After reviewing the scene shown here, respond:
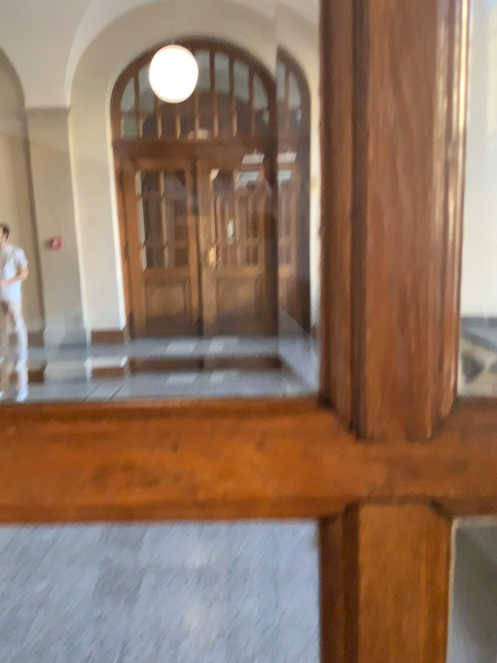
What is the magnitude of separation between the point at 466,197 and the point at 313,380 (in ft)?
0.42

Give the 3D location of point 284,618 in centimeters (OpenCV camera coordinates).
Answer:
(15, 117, 217)

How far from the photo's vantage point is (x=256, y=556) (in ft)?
7.98

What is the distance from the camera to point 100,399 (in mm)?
290

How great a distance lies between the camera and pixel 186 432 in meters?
0.28

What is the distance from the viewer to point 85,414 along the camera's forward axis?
28 cm

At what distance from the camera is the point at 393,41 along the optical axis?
234mm

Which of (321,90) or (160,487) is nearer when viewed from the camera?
(321,90)

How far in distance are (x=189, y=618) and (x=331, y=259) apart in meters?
2.31

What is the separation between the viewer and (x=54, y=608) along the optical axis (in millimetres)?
2322

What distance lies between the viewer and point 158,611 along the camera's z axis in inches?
88.6

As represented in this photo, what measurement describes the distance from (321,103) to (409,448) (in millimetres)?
167

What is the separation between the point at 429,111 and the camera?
238mm

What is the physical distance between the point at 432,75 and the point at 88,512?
0.26 meters

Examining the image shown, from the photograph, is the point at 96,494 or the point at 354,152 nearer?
the point at 354,152

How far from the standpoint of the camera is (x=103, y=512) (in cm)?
27

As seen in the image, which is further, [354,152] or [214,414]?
[214,414]

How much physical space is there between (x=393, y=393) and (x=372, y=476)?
0.14ft

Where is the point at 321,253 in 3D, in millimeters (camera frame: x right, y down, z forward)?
(35, -33, 257)

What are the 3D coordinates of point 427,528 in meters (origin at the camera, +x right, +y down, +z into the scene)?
(0.09, 0.10, 0.27)

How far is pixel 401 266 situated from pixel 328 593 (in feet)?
0.57
